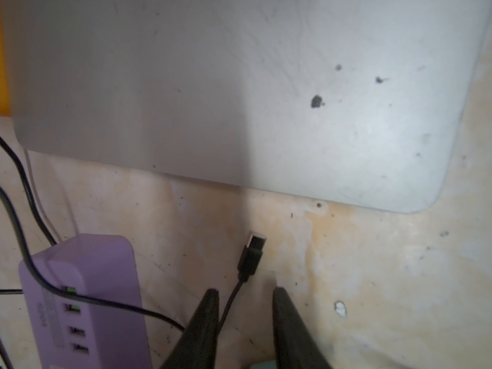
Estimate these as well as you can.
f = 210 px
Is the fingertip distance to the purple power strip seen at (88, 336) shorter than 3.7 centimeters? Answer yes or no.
no

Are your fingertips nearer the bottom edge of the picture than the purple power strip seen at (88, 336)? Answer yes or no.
no

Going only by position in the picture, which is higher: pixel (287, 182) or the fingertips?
pixel (287, 182)

